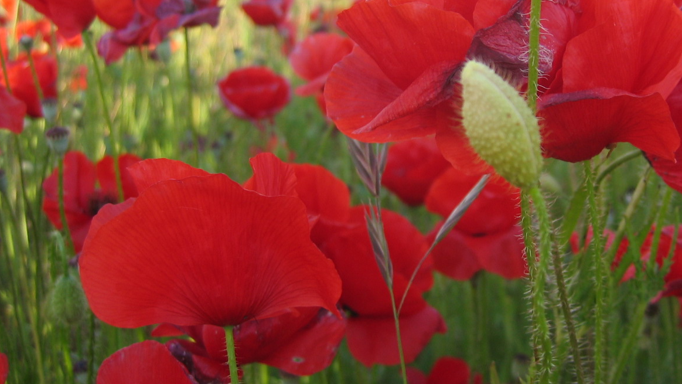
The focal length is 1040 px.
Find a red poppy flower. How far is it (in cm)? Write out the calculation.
Pixel: (201, 254)
Edges: (85, 248), (330, 263)
Span in the image = √((330 − 85)² + (263 − 248)²) = 245 px
Real span ≈ 6.4 cm
Distance = focal length × real span / span in the image = 1040 × 6.4 / 245 = 27.2 cm
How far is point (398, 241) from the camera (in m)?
0.364
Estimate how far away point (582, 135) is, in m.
0.271
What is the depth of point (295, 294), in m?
0.279
